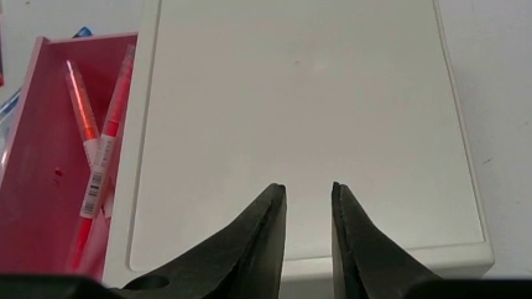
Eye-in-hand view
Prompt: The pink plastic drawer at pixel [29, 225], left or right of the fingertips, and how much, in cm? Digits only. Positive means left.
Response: 16.0

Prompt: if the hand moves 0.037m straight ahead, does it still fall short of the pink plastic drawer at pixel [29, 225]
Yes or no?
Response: yes

